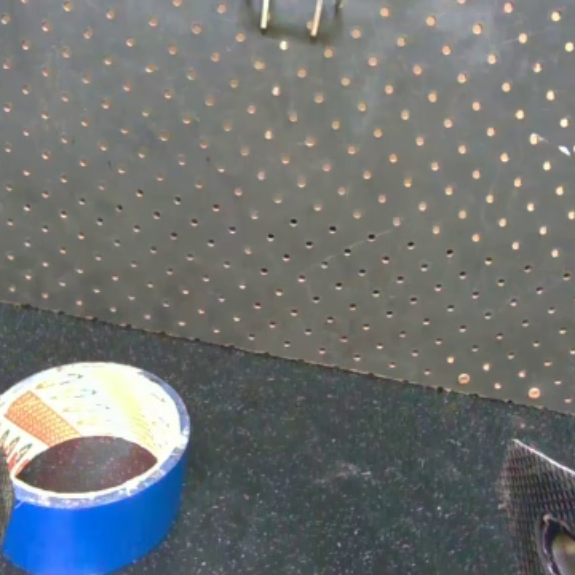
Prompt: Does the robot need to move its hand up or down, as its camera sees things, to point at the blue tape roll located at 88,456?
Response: down

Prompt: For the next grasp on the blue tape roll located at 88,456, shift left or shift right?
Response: left

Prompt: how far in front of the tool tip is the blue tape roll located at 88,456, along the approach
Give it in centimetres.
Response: roughly 13.3cm

